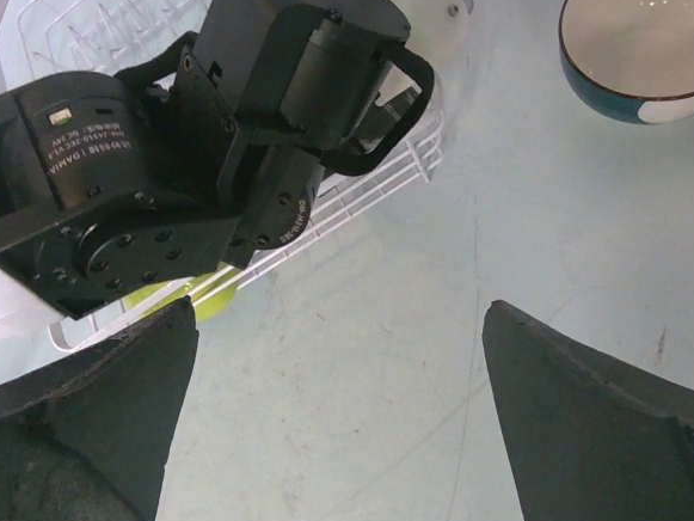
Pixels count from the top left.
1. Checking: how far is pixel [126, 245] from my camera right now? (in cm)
17.7 centimeters
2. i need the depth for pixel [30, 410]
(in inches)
2.9 inches
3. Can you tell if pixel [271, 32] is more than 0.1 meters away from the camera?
Yes
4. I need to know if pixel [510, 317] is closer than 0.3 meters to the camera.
Yes
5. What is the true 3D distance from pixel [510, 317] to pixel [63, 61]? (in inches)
25.5 inches
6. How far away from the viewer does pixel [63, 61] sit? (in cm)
59.5 centimeters
